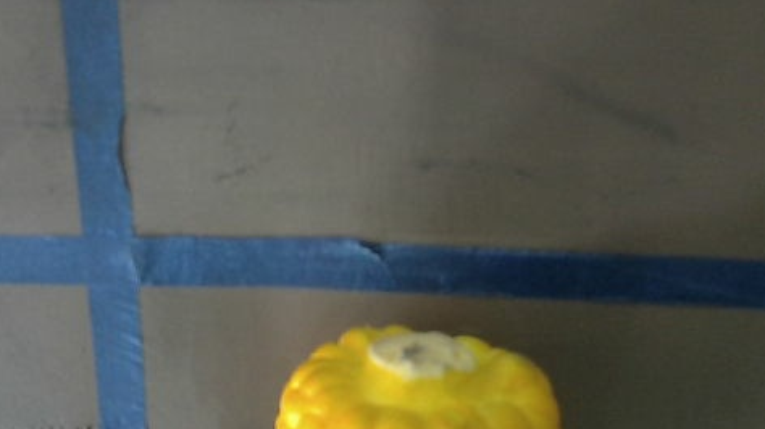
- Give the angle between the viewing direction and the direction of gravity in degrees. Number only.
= 15
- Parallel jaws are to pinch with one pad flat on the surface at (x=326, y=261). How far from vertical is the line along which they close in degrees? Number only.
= 0
